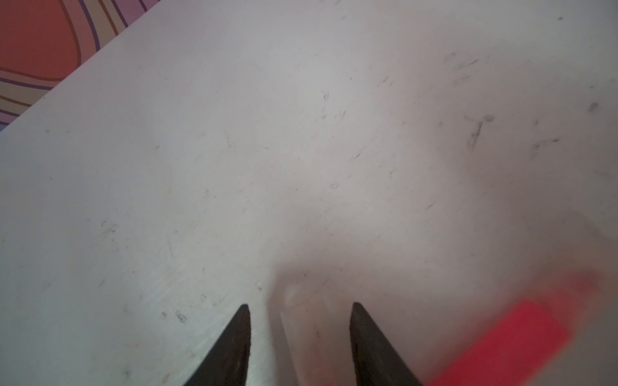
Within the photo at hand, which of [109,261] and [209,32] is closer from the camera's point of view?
[109,261]

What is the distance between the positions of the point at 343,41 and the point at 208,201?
0.457 ft

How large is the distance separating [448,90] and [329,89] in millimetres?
69

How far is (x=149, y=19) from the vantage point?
224mm

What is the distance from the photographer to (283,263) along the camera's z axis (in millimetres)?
114

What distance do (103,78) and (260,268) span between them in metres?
0.238

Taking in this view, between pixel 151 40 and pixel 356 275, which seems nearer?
pixel 356 275

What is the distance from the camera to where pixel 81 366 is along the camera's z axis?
122mm

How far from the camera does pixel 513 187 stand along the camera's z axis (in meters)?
0.101

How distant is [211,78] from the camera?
0.566 ft

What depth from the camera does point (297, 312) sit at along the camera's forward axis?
4.13 inches

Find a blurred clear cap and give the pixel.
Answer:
(311, 327)

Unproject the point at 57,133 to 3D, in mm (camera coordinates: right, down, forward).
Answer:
(-219, -51, 198)

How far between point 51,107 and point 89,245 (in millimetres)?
167

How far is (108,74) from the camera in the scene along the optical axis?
8.23 inches

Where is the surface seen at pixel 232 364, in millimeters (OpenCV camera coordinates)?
(-20, 52, 69)

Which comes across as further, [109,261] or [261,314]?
[109,261]

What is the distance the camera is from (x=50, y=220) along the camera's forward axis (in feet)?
0.538
